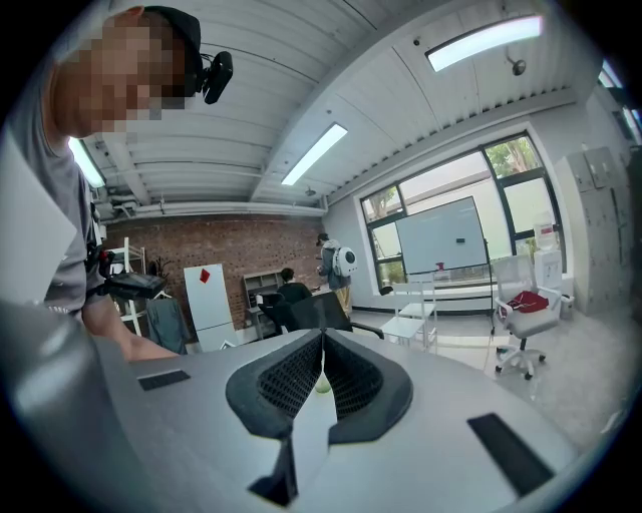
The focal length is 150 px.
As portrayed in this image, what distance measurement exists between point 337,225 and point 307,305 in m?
2.53

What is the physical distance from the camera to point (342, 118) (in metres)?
1.34

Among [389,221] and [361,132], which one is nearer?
[361,132]

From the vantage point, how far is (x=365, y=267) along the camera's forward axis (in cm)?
299.3

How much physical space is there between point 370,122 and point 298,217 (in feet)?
7.76

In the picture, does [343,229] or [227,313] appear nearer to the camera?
[227,313]

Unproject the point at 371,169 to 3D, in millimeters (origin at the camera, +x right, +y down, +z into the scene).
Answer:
(871, -1591, 2483)

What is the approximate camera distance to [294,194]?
301.9 centimetres

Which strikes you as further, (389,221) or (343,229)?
(343,229)

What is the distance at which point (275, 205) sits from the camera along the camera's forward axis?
102.79 inches

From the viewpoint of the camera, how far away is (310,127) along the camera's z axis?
1415 millimetres

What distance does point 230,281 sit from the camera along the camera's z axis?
230.6 centimetres

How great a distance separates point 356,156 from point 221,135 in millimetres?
1895

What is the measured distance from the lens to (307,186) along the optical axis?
9.249ft

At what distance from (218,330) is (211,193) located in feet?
7.25

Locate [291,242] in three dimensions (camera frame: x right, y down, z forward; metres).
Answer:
(-0.700, -0.285, 3.165)

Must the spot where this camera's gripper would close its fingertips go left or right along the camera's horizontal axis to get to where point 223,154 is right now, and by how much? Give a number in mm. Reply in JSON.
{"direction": "left", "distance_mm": 1254}

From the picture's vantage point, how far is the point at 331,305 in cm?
128.3

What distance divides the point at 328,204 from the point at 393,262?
6.389 ft

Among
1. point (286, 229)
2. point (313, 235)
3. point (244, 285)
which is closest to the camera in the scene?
point (244, 285)

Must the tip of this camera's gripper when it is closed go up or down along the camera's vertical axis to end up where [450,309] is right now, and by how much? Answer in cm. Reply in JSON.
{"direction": "down", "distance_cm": 72.5}

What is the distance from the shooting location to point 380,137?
5.576ft

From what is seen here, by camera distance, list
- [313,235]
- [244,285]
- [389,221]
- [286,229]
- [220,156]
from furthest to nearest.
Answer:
[313,235]
[286,229]
[389,221]
[244,285]
[220,156]

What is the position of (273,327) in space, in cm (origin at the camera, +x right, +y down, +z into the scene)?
(-91.8, 128.3, 250.3)

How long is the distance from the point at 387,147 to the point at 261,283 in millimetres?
3066

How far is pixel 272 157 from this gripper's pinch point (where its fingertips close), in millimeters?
2082

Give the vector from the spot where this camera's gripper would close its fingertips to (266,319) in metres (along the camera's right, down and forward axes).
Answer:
(-1.020, 1.065, 2.363)
